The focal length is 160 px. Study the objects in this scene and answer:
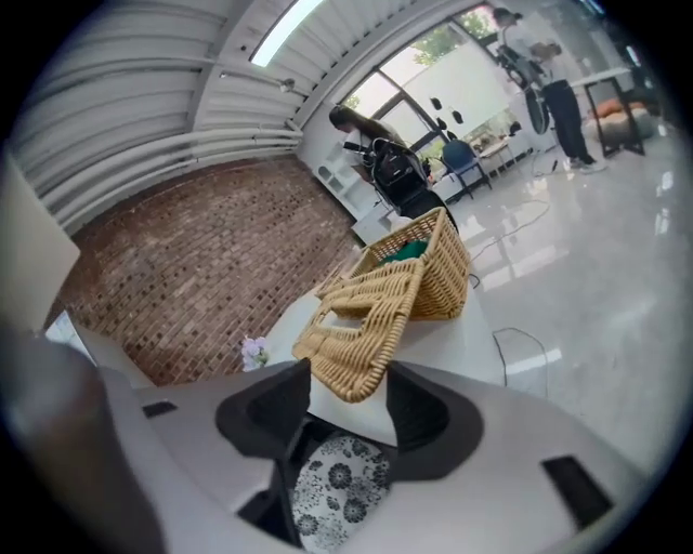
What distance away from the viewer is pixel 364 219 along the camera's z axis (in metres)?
2.397

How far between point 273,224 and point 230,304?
1017 mm

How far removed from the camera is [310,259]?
190.1 centimetres

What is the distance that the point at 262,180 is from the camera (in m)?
1.840

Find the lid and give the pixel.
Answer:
(363,315)

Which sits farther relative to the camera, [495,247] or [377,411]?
[495,247]

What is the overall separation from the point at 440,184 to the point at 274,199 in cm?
248.3

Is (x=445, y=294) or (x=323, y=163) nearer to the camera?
(x=445, y=294)

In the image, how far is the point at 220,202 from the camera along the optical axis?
1345mm

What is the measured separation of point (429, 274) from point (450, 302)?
46mm

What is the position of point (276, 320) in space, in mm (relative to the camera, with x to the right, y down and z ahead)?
(-628, 371, 1350)

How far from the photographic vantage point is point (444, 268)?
16.0cm

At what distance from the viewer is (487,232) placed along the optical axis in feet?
4.056

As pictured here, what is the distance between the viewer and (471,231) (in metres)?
1.447

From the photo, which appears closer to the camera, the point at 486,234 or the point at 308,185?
the point at 486,234

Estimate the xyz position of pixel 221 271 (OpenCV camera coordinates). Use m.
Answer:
(-1.060, -0.064, 1.172)

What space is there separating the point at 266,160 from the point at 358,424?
2.996 metres

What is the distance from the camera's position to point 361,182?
2491 mm
